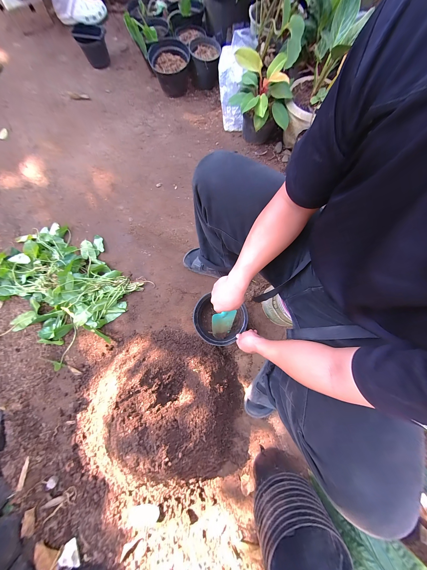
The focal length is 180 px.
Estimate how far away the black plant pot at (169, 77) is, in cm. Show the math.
Opposite edges: (170, 38), (170, 98)
Physical span ≈ 28.9 cm
Apparent span = 98 - 38 = 60 px
Distance from the camera = focal length × physical span / apparent span = 180 × 28.9 / 60 = 86.7 cm
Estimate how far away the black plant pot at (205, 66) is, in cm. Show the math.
Opposite edges: (204, 36), (204, 90)
Physical span ≈ 25.8 cm
Apparent span = 90 - 36 = 54 px
Distance from the camera = focal length × physical span / apparent span = 180 × 25.8 / 54 = 86.0 cm
